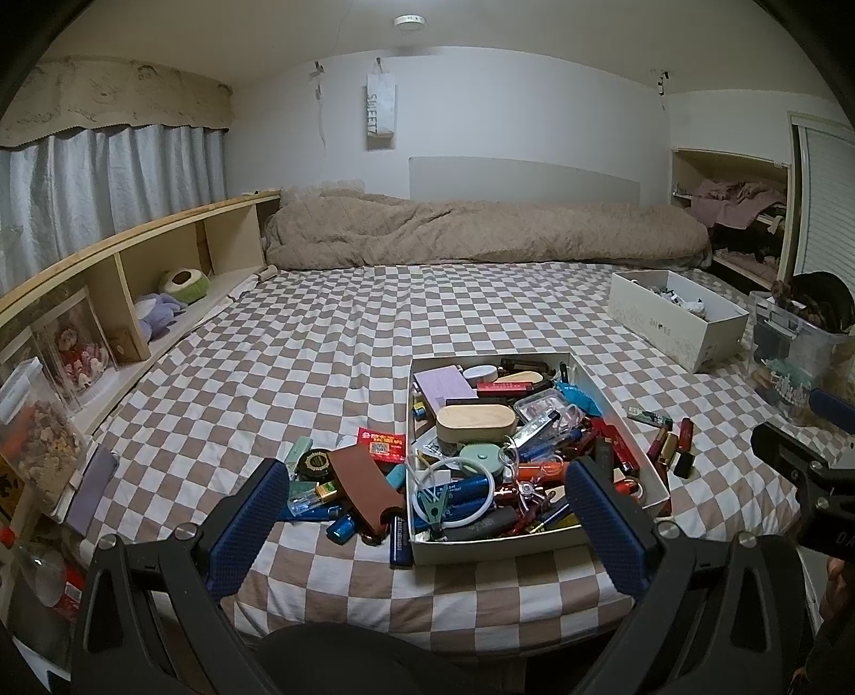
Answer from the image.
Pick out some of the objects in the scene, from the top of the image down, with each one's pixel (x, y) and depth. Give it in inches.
brown blanket: [339, 228], 43.0 in
white cardboard box: [694, 342], 19.5 in
lighter: [640, 415], 16.5 in
beige oval case: [484, 423], 14.4 in
red packet: [384, 448], 15.5 in
black tape measure: [315, 465], 14.2 in
brown leather case: [359, 476], 12.9 in
lighter: [323, 493], 12.7 in
white cardboard box: [656, 494], 10.7 in
lighter: [401, 554], 10.8 in

